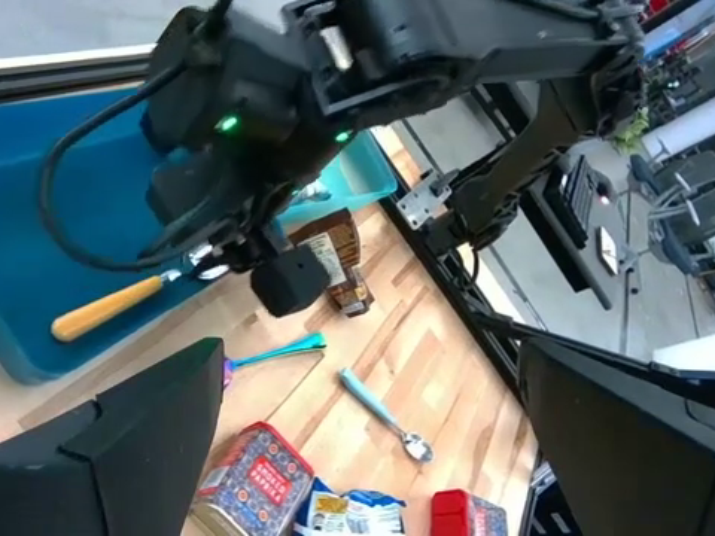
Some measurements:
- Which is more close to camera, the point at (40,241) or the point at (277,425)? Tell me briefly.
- the point at (40,241)
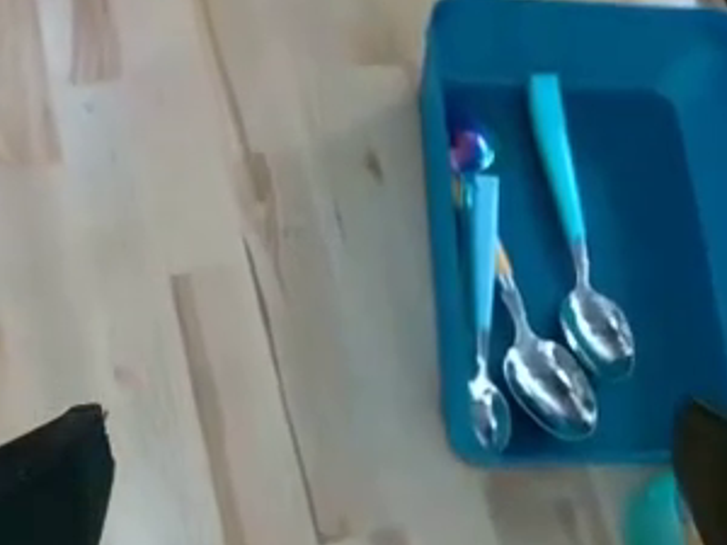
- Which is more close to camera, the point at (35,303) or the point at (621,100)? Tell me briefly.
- the point at (35,303)
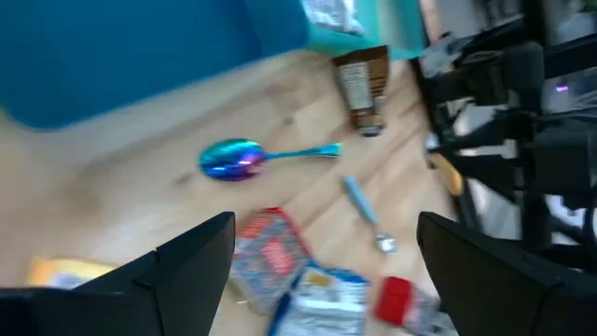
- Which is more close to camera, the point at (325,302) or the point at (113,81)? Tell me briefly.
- the point at (113,81)
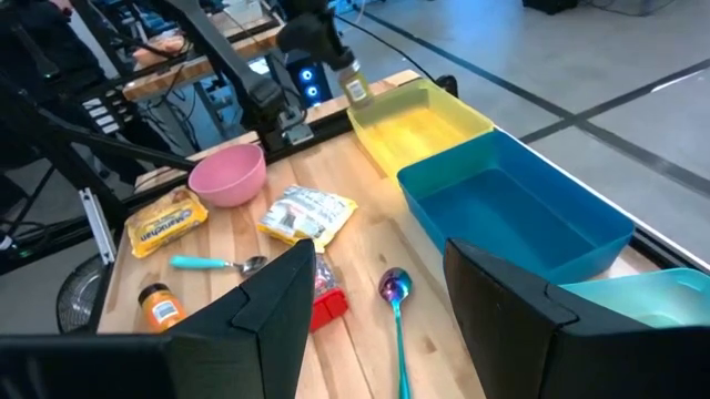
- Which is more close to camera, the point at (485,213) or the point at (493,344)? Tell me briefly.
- the point at (493,344)
